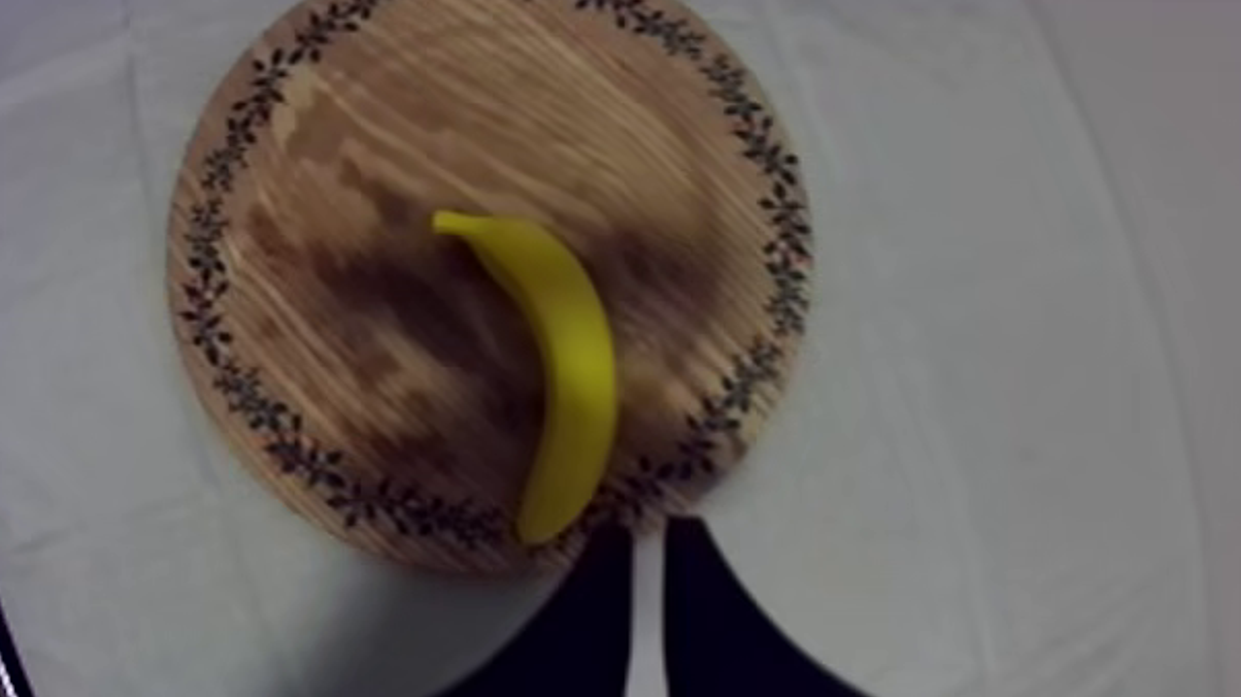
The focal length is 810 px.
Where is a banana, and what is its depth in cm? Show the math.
Pixel: (530, 260)
Edge pixels: (506, 219), (584, 506)
Size in the image = √((584 − 506)² + (506 − 219)²) = 297 px
True size ≈ 12.4 cm
Distance = focal length × true size ÷ size in the image = 810 × 12.4 ÷ 297 = 33.8 cm
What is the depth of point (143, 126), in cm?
30.8
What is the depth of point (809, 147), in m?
0.398
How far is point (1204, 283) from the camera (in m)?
0.469
